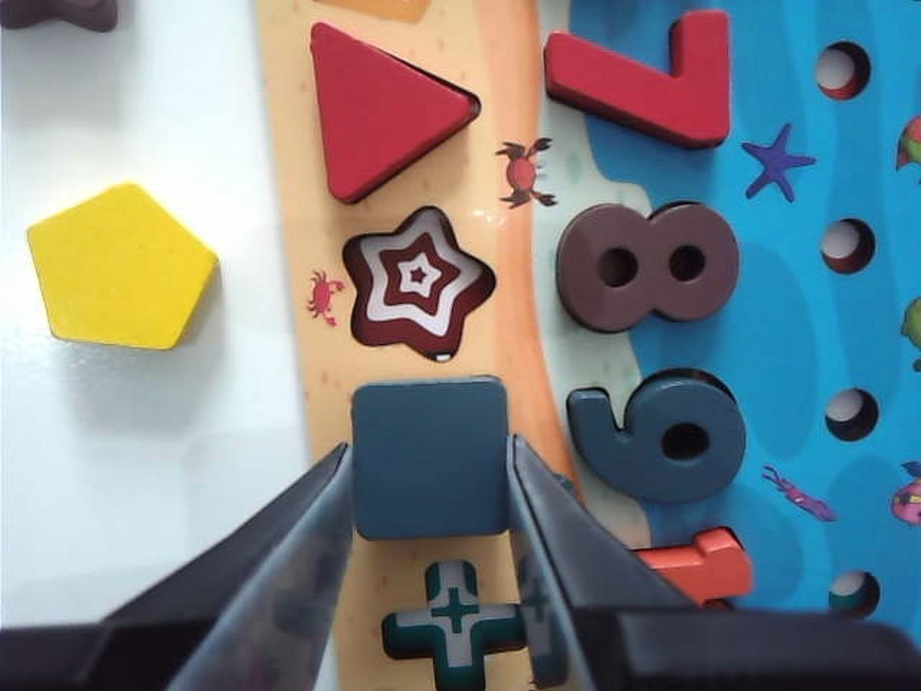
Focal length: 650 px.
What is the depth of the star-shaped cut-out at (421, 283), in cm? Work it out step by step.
Physical span ≈ 3.4 cm
Endpoints: (413, 212), (430, 359)
Span in the image = √((430 - 413)² + (359 - 212)²) = 148 px
Depth = focal length × physical span / span in the image = 650 × 3.4 / 148 = 14.9 cm
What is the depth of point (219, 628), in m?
0.081
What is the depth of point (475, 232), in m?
0.147
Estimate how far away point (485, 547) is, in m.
0.156
